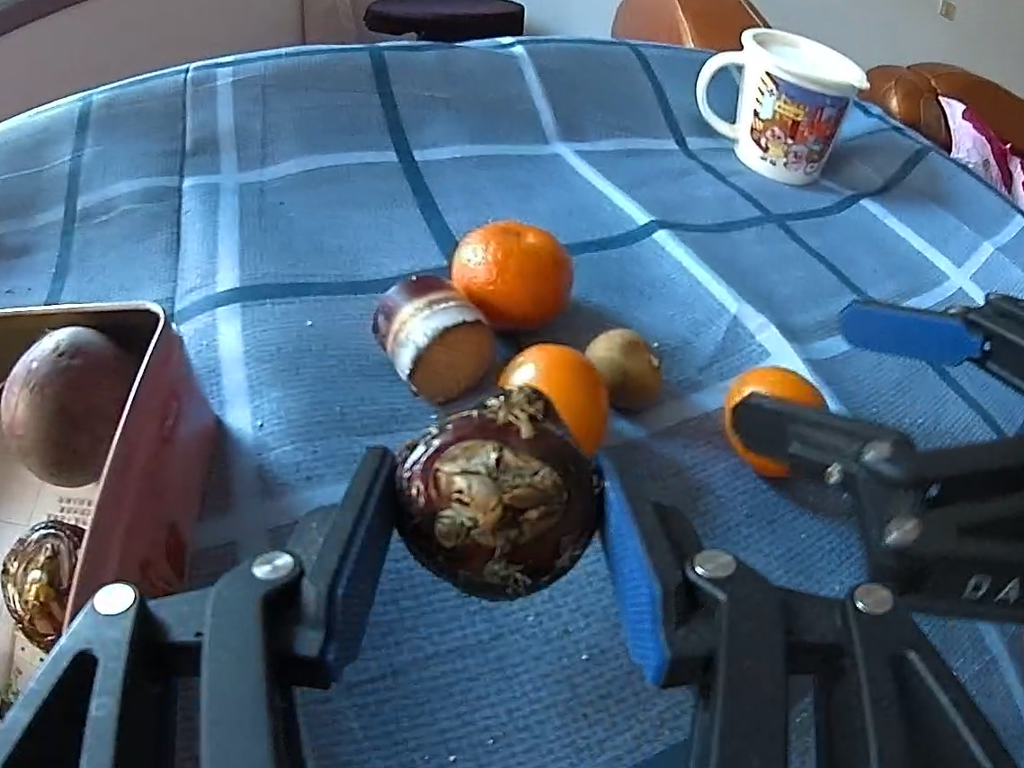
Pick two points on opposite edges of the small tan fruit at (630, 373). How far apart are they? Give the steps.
Physical size ≈ 2.9 cm
Edges: (608, 330), (648, 406)
Size in pixels = √((648 − 608)² + (406 − 330)²) = 86 px
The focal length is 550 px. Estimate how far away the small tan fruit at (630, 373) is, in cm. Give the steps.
Distance from the camera = focal length × physical size / size in pixels = 550 × 2.9 / 86 = 18.5 cm
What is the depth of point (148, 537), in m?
0.110
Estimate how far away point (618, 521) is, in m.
0.094
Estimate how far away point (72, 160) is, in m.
0.253
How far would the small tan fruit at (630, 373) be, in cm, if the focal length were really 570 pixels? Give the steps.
Distance from the camera = focal length × physical size / size in pixels = 570 × 2.9 / 86 = 19.2 cm
